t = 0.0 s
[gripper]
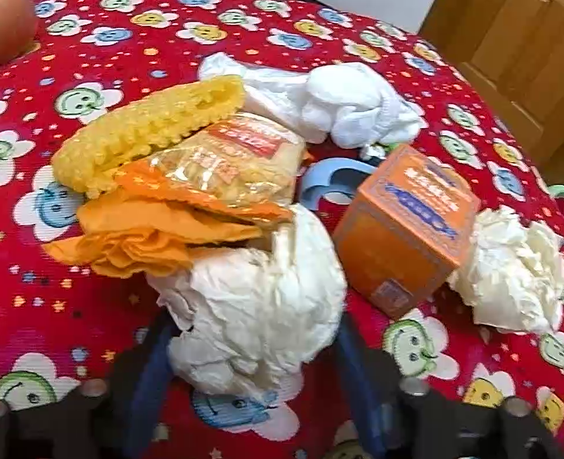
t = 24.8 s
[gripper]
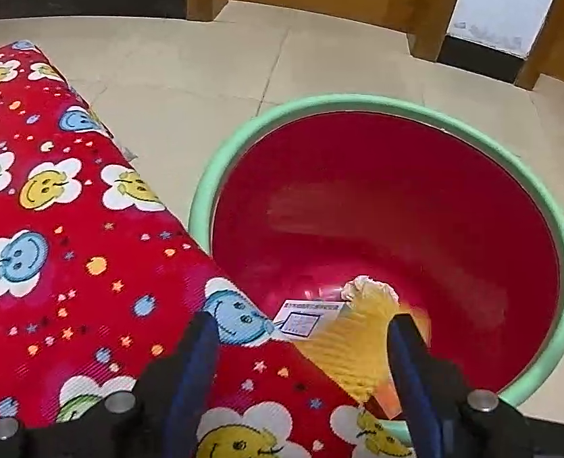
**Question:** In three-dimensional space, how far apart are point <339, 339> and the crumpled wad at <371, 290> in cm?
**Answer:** 6.6

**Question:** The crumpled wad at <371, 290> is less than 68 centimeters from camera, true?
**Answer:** Yes.

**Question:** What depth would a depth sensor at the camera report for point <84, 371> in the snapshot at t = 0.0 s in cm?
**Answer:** 10.1

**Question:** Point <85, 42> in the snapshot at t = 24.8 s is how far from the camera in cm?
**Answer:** 132.5

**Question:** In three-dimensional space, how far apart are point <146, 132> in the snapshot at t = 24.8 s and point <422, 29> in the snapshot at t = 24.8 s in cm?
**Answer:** 103.7

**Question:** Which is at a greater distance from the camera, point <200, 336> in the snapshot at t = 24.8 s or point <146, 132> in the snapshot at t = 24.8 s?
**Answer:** point <146, 132> in the snapshot at t = 24.8 s

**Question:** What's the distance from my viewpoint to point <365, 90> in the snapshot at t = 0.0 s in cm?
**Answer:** 16.9

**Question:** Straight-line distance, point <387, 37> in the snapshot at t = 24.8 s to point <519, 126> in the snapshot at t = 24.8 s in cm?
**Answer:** 62.6

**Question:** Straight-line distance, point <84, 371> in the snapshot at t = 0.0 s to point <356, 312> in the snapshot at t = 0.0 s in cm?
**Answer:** 10.4

